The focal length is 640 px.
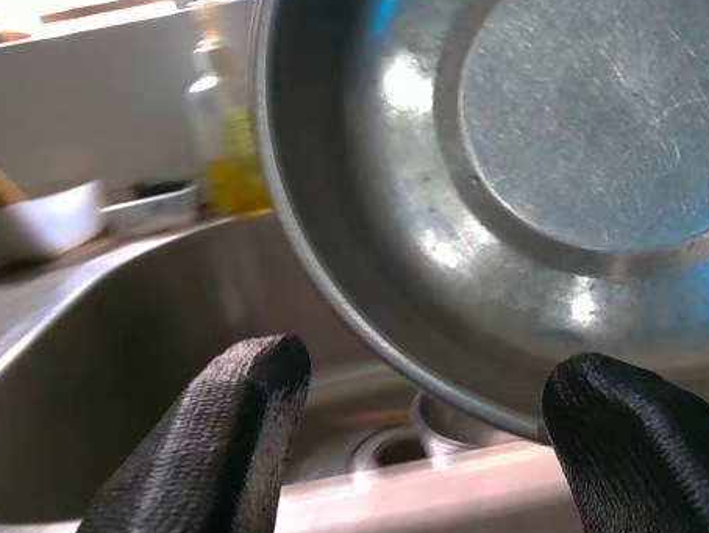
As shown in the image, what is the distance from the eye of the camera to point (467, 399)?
5.08 inches

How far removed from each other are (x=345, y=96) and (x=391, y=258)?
0.043m

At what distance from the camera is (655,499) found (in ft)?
0.219

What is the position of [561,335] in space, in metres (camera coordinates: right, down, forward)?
(0.050, 0.017, 0.149)

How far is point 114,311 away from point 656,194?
0.431 metres

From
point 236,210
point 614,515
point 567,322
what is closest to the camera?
point 614,515

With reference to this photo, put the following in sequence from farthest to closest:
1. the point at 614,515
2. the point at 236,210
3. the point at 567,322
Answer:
the point at 236,210 > the point at 567,322 > the point at 614,515

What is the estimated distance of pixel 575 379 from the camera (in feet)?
0.301

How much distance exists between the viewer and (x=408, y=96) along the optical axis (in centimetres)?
16.7

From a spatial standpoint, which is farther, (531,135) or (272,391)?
(531,135)

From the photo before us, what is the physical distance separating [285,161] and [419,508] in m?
0.100

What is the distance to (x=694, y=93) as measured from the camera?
0.488 ft

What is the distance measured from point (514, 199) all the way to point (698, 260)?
46mm

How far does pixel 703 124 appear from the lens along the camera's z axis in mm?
148

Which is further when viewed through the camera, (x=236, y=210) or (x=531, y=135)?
(x=236, y=210)

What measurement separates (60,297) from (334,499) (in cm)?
34.3

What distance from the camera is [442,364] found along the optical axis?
13.6cm

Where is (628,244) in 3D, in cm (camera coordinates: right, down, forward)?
(6.6, -0.5, 15.0)

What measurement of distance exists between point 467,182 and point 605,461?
0.096 metres

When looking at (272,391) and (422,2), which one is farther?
(422,2)

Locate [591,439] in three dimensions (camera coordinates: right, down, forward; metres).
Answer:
(0.033, 0.024, 0.085)

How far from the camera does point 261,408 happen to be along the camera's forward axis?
77mm

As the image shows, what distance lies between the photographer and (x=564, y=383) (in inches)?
3.75
